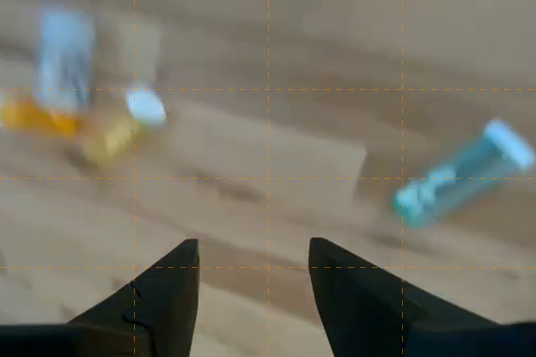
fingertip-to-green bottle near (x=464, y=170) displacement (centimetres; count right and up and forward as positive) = 11.6, 0.3, 8.0
